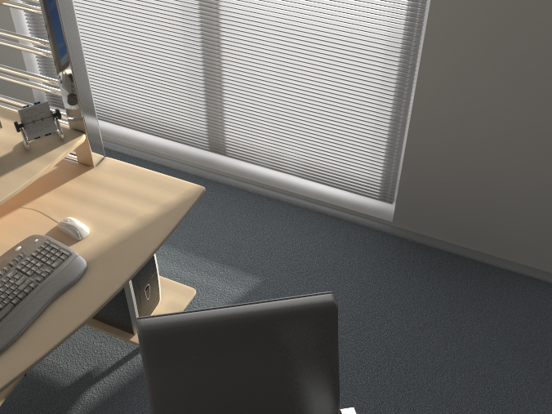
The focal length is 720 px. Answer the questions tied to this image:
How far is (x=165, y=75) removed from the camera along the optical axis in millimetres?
3443

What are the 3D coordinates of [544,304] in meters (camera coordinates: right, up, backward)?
(1.12, -0.41, -3.09)

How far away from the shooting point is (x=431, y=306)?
3.07m

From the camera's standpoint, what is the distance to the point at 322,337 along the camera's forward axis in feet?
5.83

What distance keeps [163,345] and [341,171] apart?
1.83 metres

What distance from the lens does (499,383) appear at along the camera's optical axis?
9.20ft

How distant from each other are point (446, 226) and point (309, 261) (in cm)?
62

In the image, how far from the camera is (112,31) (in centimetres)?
339

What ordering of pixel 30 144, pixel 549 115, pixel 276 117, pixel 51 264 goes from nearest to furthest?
pixel 51 264 < pixel 30 144 < pixel 549 115 < pixel 276 117

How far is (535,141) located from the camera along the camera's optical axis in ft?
9.16

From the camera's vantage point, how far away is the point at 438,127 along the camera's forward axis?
9.61 ft

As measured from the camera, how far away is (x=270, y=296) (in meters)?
3.10

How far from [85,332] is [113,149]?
119cm

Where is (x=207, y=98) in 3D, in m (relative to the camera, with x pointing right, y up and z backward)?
(-0.32, 0.51, -3.42)

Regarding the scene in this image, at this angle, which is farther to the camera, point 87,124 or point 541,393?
point 541,393

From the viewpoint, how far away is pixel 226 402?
1801 millimetres

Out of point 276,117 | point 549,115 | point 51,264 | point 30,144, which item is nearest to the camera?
point 51,264

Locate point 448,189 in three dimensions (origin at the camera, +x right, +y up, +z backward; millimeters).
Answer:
(725, 71, -3105)

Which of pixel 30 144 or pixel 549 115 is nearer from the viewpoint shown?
pixel 30 144

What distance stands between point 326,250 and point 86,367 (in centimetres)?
117

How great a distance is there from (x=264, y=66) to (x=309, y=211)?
733mm

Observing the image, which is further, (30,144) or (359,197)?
(359,197)

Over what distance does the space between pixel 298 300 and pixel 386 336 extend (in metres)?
1.30
